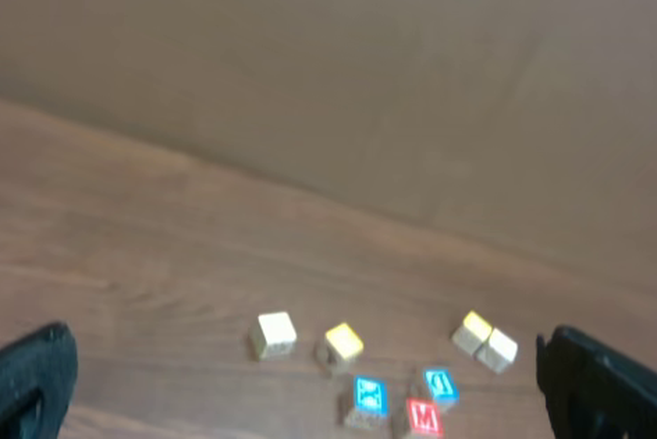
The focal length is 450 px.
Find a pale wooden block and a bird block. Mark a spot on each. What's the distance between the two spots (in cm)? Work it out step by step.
Pale wooden block: at (496, 354), depth ≈ 50.6 cm
Bird block: at (273, 335), depth ≈ 41.6 cm
Offset in the image plane ≈ 24.9 cm
Depth offset = 50.6 - 41.6 = 9.0 cm
Total distance = √(offset in the image plane² + depth offset²) = √(24.9² + 9.0²) = 26.5 cm
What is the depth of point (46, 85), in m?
0.60
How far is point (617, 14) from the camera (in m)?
0.54
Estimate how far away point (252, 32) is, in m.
0.55
